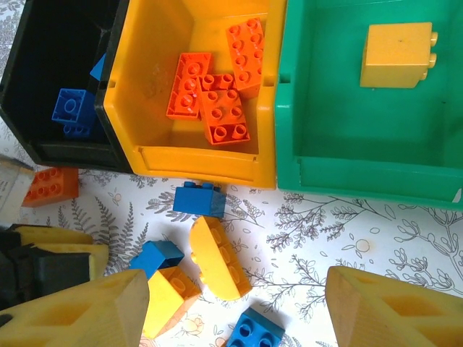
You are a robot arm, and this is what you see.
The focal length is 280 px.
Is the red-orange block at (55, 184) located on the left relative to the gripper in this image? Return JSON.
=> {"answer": true}
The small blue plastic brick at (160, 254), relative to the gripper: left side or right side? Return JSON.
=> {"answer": "left"}
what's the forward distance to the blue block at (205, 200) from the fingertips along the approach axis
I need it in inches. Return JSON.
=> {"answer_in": 4.5}
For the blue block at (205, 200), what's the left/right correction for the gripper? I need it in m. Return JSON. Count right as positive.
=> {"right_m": -0.022}
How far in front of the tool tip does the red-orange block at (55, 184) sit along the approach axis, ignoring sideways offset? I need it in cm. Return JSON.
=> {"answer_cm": 17.5}
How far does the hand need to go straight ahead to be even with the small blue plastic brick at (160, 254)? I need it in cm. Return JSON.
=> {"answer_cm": 9.9}
